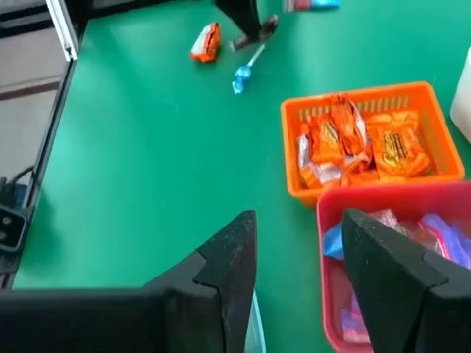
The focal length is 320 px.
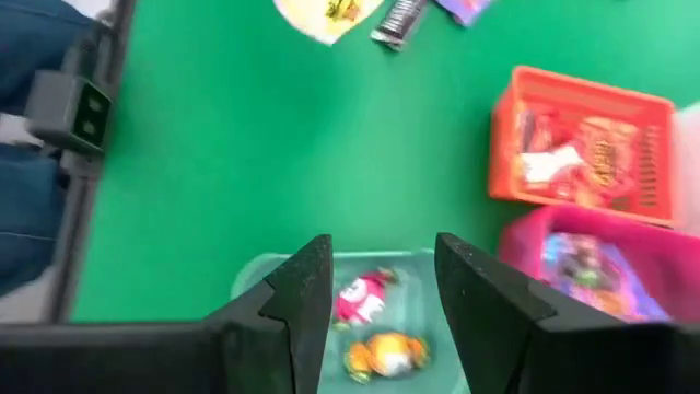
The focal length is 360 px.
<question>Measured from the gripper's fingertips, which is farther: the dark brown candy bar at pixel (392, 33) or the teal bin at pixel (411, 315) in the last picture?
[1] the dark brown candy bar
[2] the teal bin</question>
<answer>1</answer>
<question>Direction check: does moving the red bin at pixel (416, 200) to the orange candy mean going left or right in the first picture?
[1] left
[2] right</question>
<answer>1</answer>
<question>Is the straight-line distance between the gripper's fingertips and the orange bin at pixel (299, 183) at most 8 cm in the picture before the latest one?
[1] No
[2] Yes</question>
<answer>1</answer>
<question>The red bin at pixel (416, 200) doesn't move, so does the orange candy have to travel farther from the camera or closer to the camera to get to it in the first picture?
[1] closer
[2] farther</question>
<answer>1</answer>
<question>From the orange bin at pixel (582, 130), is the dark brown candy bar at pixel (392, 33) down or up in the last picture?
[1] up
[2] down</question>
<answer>1</answer>
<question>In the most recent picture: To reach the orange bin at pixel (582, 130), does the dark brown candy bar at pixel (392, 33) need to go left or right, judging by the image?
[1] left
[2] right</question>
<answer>2</answer>
